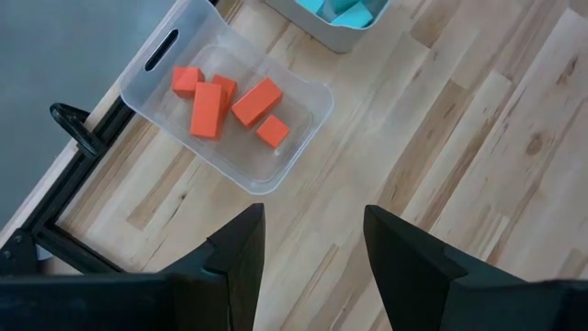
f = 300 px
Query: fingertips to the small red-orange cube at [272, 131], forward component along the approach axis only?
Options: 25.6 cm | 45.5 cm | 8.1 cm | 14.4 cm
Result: 25.6 cm
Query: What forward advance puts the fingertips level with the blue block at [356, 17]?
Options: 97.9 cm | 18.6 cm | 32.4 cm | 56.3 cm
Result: 32.4 cm
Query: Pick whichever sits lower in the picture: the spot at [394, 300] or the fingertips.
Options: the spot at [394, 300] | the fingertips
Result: the spot at [394, 300]
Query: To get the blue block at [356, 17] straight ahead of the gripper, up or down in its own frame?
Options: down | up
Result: up
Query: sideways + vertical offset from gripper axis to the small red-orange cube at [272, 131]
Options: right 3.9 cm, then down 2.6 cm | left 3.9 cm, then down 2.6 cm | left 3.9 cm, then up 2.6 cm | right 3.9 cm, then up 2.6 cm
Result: left 3.9 cm, then down 2.6 cm
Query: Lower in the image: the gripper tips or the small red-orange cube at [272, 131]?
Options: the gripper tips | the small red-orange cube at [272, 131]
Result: the gripper tips
